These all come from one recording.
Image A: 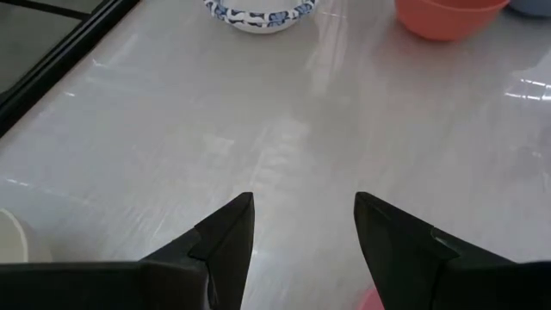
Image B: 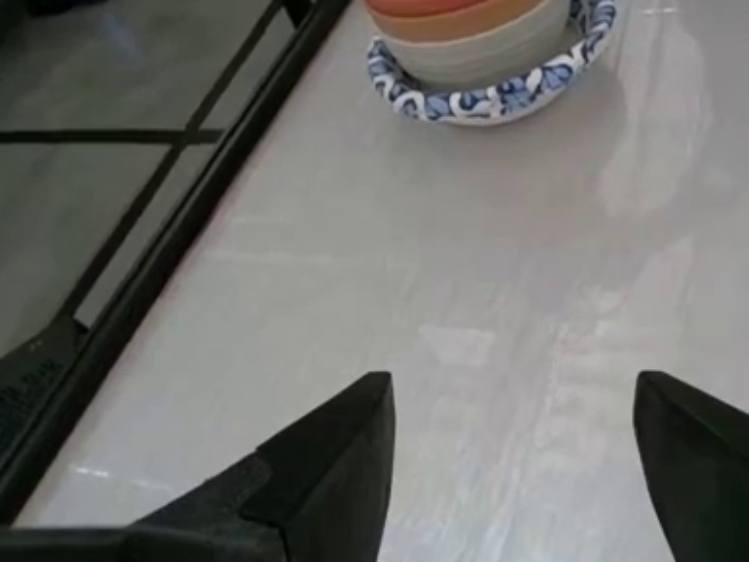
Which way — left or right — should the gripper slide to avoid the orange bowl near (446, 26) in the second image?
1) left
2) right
2)
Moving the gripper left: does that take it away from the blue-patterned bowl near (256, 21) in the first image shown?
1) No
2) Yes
1)
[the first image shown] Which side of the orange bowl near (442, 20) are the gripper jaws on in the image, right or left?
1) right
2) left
2)
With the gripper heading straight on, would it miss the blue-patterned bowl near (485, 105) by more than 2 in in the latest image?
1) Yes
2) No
2)
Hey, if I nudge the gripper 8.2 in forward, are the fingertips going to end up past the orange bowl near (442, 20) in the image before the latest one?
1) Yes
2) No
2)
